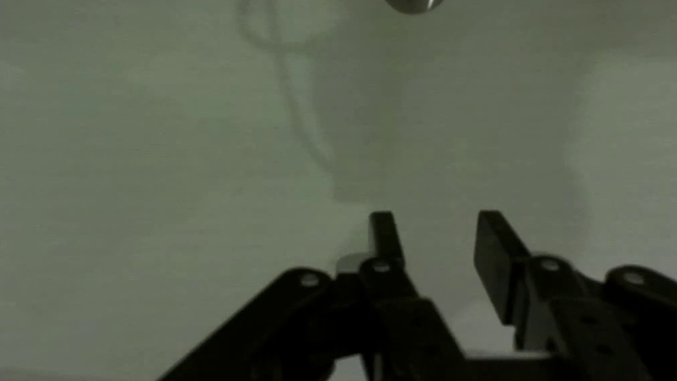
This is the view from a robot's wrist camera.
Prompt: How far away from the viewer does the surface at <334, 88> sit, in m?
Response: approximately 0.339 m

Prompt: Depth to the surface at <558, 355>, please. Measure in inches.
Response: approximately 3.7 in

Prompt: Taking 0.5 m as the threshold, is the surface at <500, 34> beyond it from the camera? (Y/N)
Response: N

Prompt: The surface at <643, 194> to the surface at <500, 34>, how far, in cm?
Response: approximately 14.6 cm

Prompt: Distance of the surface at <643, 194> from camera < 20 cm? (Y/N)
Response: N

